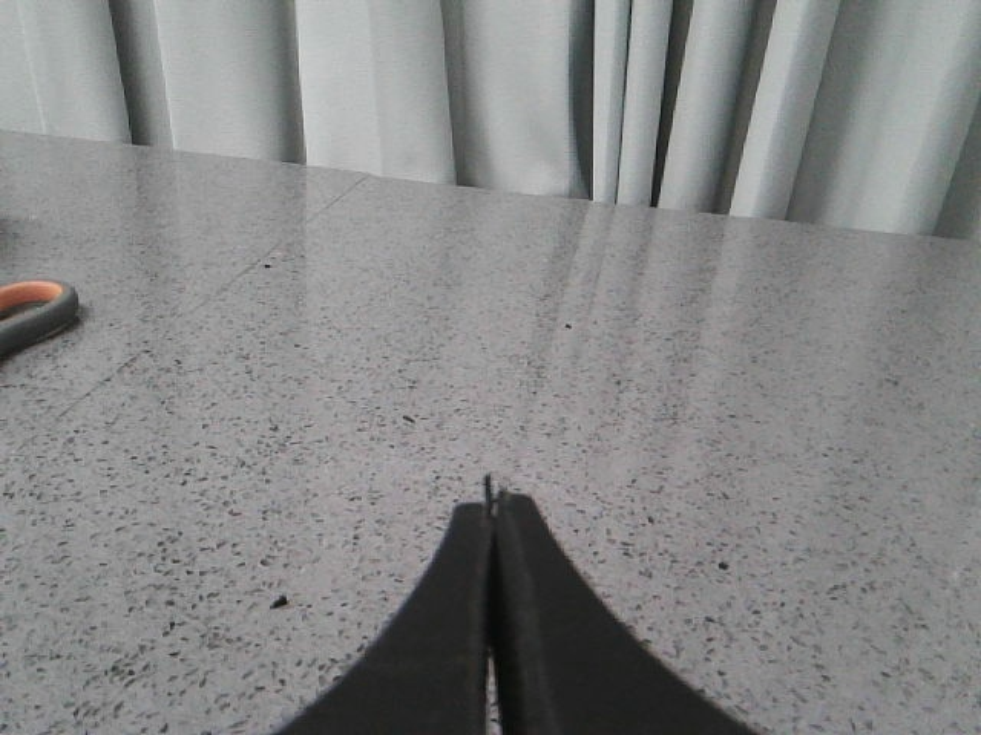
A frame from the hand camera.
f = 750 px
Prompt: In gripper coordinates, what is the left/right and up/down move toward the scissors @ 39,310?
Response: It's 196 millimetres left and 28 millimetres down.

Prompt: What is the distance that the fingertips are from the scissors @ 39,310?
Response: 295 millimetres from the fingertips.

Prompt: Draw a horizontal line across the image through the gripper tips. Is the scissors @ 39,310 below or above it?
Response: The scissors @ 39,310 appears above the gripper tips in the image.

